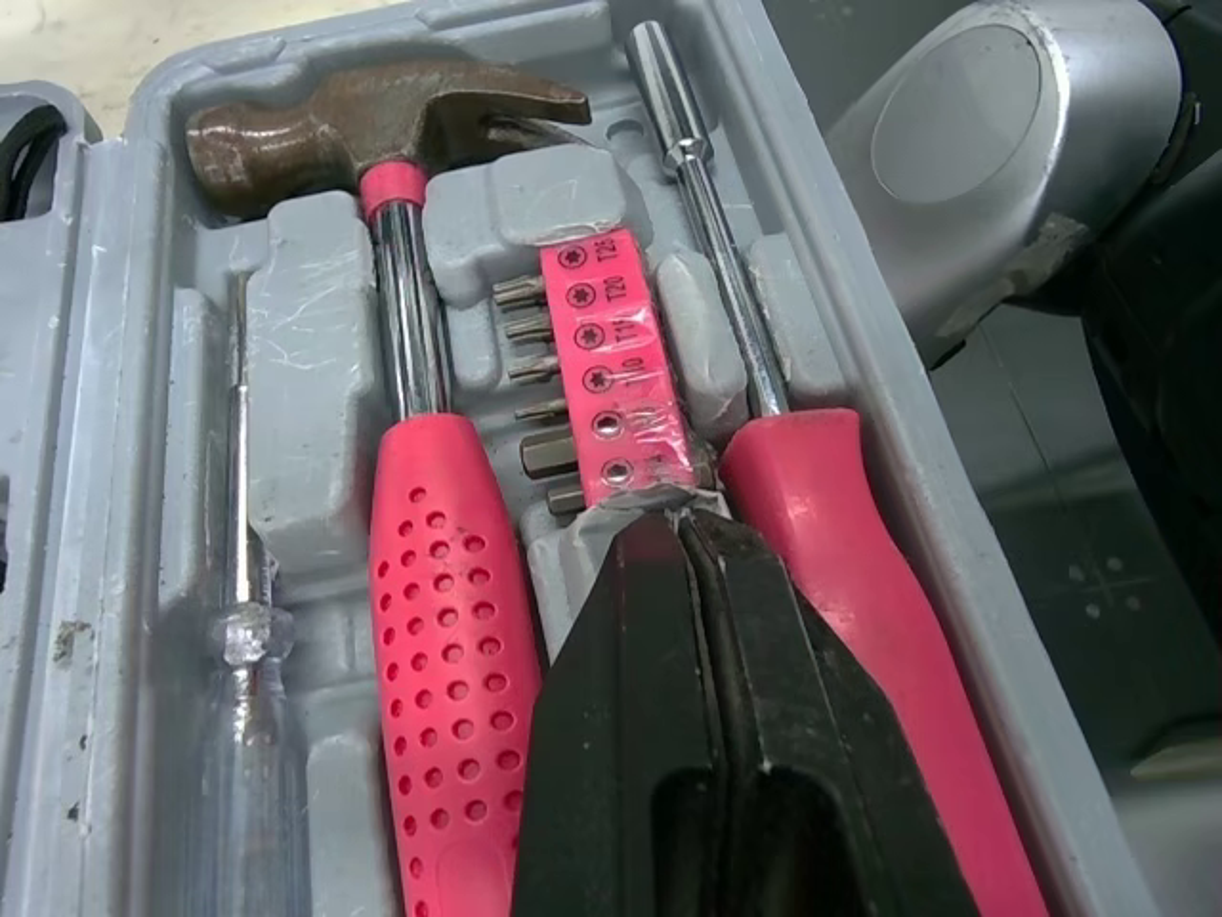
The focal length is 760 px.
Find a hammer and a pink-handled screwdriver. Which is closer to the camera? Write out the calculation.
Hammer: pixel (384, 125), depth ≈ 12.8 cm
Pink-handled screwdriver: pixel (791, 467), depth ≈ 9.4 cm
Depths: 9.4 < 12.8
Closer to the camera: pink-handled screwdriver
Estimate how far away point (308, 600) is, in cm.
10.7
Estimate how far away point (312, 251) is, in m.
0.117
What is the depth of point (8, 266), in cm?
11.8
